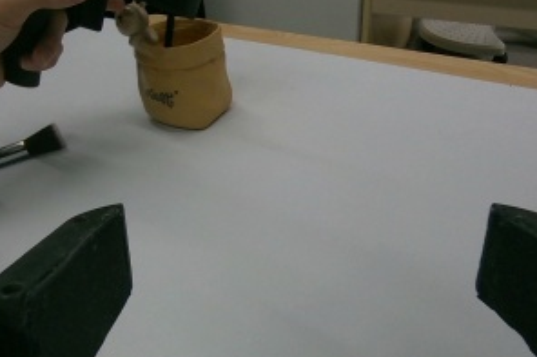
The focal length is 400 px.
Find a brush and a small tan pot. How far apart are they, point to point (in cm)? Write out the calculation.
Brush: at (42, 144), depth: about 34.6 cm
Small tan pot: at (184, 84), depth: about 32.6 cm
Difference in the image plane: about 13.7 cm
Depth difference = 34.6 - 32.6 = 2.0 cm
Distance = sqrt(difference in the image plane^2 + depth difference^2) = sqrt(13.7^2 + 2.0^2) = 13.8 cm
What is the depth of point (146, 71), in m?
0.33
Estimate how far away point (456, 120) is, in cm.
33.4
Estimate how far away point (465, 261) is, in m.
0.22
